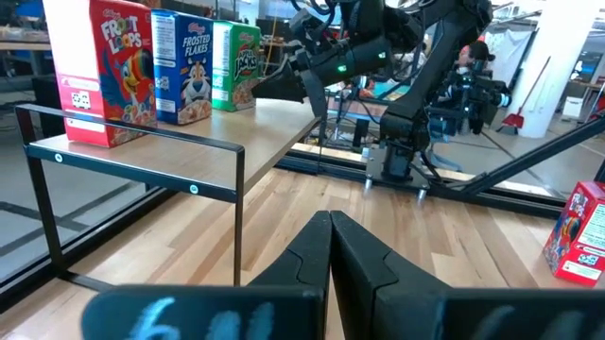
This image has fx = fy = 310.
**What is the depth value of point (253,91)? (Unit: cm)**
Approximately 47.2 centimeters.

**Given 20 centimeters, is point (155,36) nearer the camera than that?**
No.

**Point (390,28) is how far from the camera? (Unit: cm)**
Approximately 44.0 centimeters.

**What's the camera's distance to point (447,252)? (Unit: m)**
Approximately 0.443 meters.

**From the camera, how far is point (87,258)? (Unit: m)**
Approximately 0.348 meters.

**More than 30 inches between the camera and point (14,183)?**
Yes.

